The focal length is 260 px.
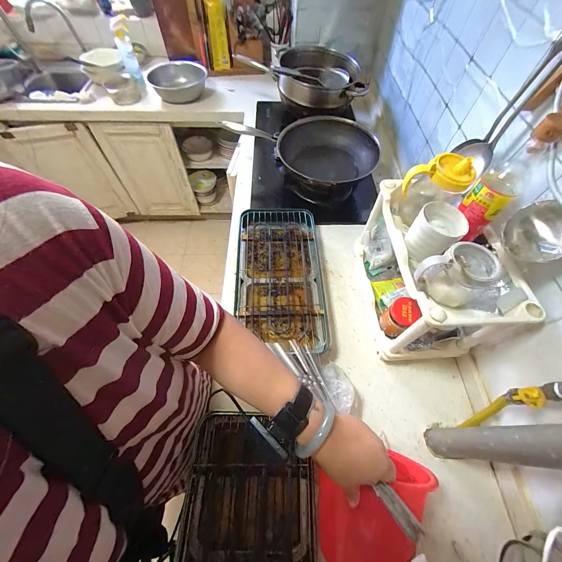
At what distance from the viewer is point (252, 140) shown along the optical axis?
121.4 cm

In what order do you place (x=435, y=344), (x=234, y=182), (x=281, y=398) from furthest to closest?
(x=234, y=182) → (x=435, y=344) → (x=281, y=398)

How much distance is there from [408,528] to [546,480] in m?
0.348

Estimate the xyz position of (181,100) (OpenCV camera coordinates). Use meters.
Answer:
(-0.497, -0.904, 1.293)

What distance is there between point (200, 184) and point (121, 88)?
0.643 m

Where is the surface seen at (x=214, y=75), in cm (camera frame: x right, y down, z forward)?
(-37.7, -115.9, 145.2)

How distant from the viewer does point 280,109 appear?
1.249 meters

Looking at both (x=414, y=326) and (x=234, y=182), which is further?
(x=234, y=182)

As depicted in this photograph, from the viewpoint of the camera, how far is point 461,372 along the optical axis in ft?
1.996

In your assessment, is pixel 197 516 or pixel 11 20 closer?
pixel 197 516

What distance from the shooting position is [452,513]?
49.2cm

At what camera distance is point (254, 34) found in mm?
1360

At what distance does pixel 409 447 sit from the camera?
1.758 feet

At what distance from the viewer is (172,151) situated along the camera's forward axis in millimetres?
1481

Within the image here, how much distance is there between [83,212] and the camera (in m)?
0.211

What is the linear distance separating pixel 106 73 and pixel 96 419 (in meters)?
1.772

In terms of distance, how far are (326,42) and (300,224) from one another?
1.028m

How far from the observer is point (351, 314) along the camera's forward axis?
683 millimetres

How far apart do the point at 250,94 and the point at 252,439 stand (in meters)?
1.544

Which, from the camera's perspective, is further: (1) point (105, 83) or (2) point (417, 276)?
(1) point (105, 83)

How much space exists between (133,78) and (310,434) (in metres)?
1.720

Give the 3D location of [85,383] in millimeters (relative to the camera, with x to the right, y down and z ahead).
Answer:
(-165, 86, 217)

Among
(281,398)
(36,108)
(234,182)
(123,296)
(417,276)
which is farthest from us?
(36,108)
